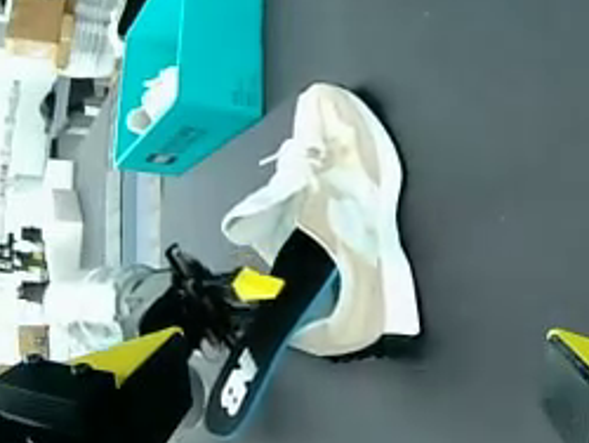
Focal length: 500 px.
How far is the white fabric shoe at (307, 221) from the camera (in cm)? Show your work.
Actual size ≈ 16.2 cm
Edge pixels: (225, 231), (396, 211)
Apparent size = √((396 - 225)² + (231 - 211)²) = 172 px
Distance from the camera = focal length × actual size / apparent size = 500 × 16.2 / 172 = 47.1 cm
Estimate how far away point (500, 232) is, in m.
0.40
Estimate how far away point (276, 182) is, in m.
0.44
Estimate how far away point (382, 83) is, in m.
0.53
